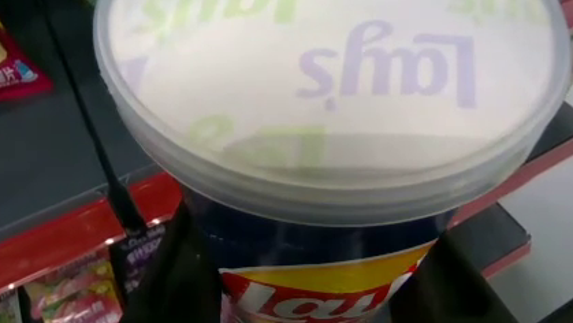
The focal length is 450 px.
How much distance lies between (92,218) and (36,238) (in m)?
0.042

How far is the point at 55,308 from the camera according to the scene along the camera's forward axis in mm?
661

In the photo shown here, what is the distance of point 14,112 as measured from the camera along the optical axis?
0.407m

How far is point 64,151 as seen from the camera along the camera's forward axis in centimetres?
36.9

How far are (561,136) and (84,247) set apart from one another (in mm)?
883

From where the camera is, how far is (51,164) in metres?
0.359

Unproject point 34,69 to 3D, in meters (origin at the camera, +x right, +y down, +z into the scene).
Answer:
(-0.239, -0.087, 0.418)

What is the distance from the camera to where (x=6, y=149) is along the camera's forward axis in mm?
376

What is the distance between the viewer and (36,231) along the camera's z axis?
0.319 metres

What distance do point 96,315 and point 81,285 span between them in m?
0.064

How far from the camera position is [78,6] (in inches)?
20.18

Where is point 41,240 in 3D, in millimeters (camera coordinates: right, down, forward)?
(-184, 59, 322)

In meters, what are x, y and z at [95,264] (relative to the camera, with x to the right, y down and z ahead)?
(-0.317, 0.171, 0.713)

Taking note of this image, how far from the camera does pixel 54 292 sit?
2.248ft

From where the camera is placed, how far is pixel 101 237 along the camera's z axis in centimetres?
34.1
